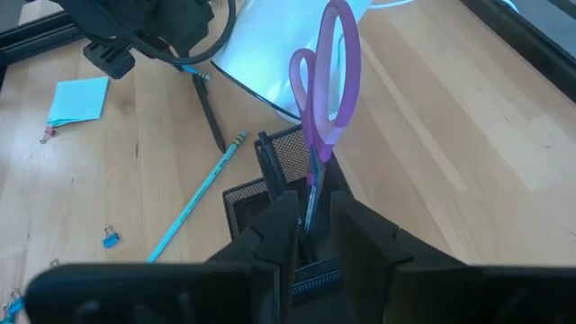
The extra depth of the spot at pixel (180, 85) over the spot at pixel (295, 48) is seventeen centimetres.
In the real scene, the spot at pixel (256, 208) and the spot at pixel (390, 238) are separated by twenty-four centimetres, point to point.
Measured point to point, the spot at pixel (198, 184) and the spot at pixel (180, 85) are seventeen centimetres apart.
